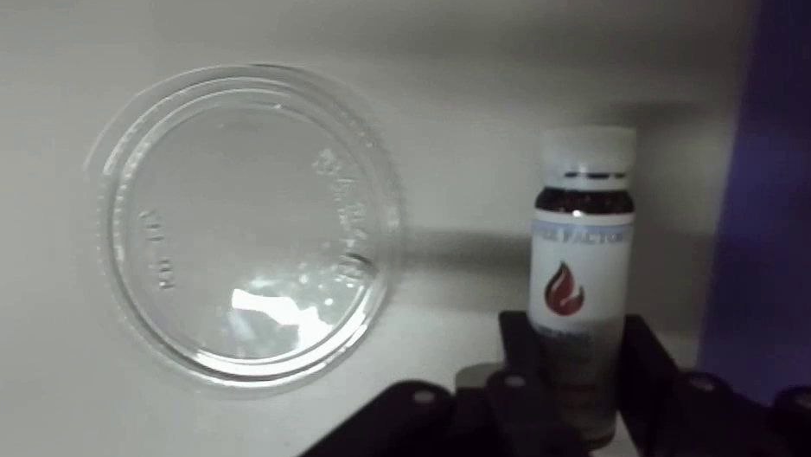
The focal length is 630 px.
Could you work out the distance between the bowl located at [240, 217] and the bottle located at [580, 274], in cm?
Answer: approx. 14.8cm
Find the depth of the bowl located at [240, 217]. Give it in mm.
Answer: approx. 243mm
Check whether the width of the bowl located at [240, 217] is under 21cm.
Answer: yes
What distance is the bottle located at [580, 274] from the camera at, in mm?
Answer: approx. 149mm
